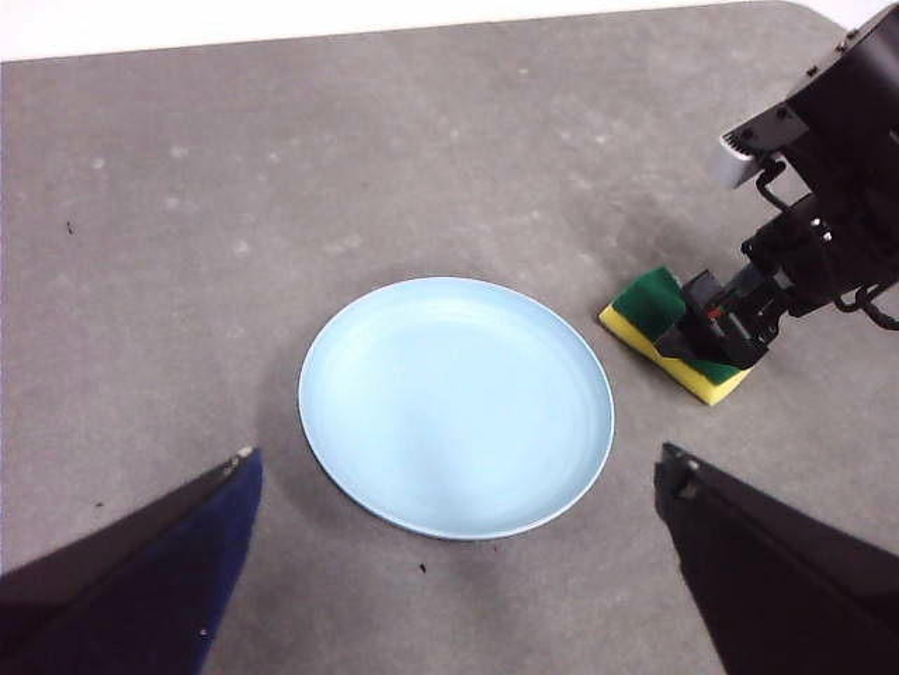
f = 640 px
is the plate at pixel (457,411) left or right of the sponge in this picture?

left

In the picture, does the path from the plate at pixel (457,411) to the sponge go down or up?

up

